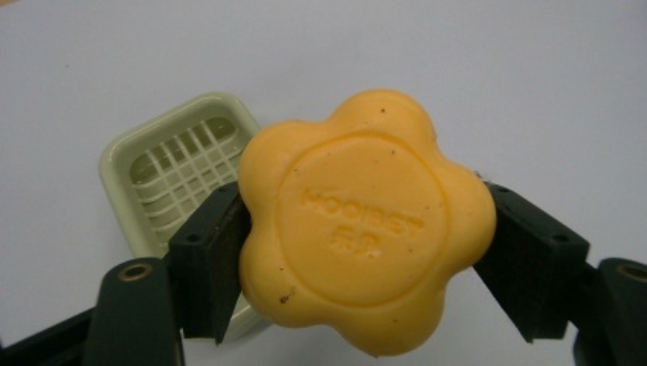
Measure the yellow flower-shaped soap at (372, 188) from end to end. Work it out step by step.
Real size ≈ 5.7 cm
Edge pixels: (284, 324), (423, 111)
Size in the image = √((423 - 284)² + (324 - 111)²) = 254 px
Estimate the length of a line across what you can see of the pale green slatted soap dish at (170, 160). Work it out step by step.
Real size ≈ 8.9 cm
Edge pixels: (117, 219), (233, 98)
Size in the image = √((233 - 117)² + (219 - 98)²) = 168 px
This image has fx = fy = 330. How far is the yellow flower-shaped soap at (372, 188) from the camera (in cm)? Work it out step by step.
Depth = focal length · real size / size in the image = 330 · 5.7 / 254 = 7.4 cm
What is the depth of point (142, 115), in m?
0.227
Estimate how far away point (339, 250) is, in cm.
6.9
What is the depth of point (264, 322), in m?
0.174
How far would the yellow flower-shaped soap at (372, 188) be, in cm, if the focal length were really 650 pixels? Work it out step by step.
Depth = focal length · real size / size in the image = 650 · 5.7 / 254 = 14.6 cm
